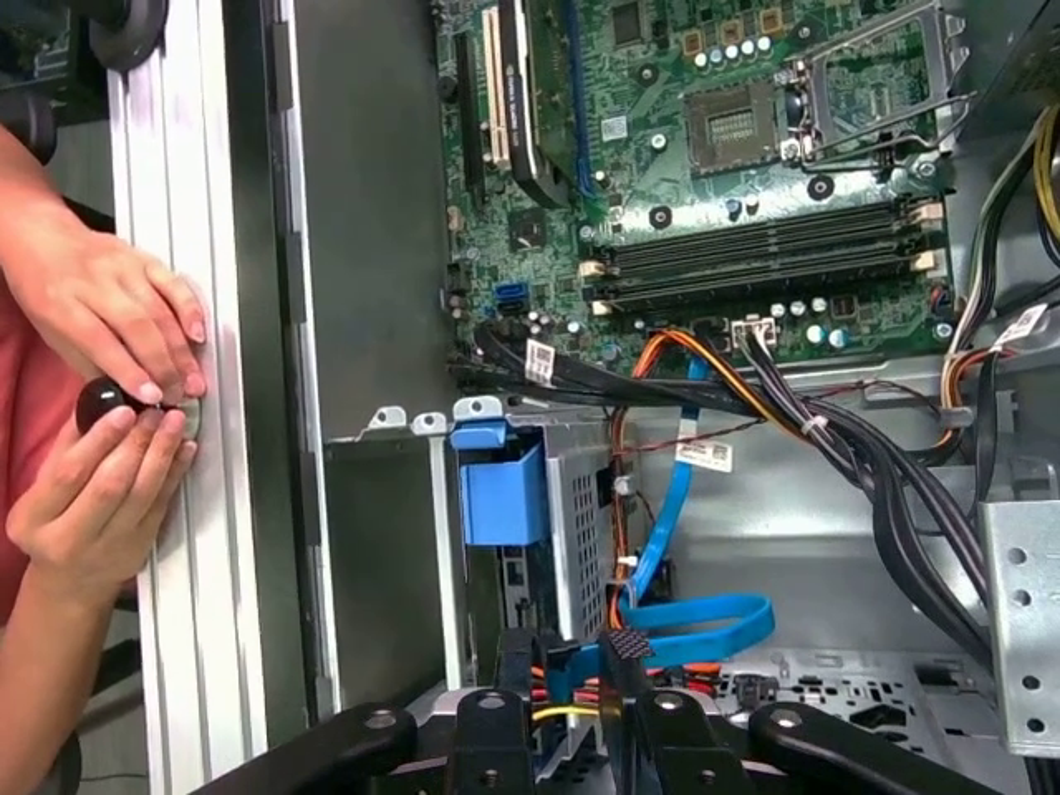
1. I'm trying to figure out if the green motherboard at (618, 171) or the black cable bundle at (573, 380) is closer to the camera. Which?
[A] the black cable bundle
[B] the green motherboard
A
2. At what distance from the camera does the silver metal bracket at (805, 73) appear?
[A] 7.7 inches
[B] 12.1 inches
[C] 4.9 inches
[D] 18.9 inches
B
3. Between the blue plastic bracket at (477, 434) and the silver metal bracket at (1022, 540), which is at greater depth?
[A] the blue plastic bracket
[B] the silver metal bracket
A
